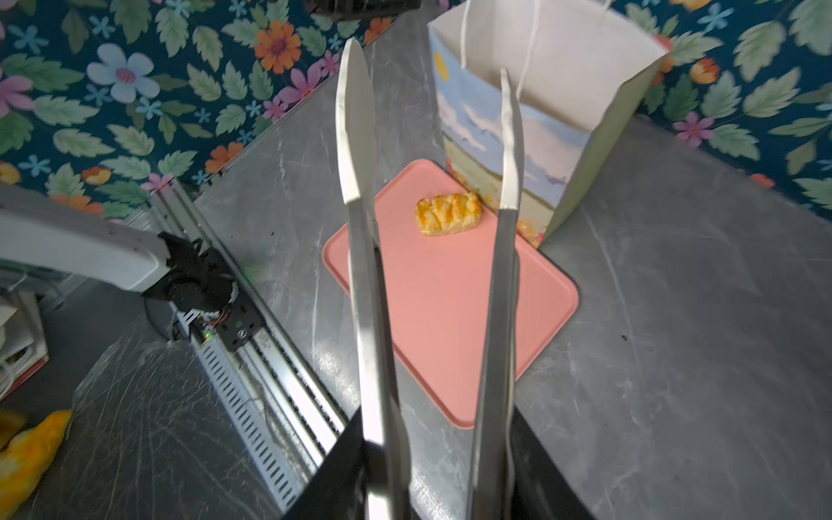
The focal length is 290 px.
To reach the bag at [582, 62], the croissant would have to move horizontally in the image, toward the right.
To place the pink tray at [437, 269] at the bag at [582, 62], the robot would have to move it horizontally to the right in the image.
Gripper direction (vertical, image) to get away from the bag at [582, 62]: down.
Toward the bag at [582, 62], the croissant must move in the image in this vertical direction: up.
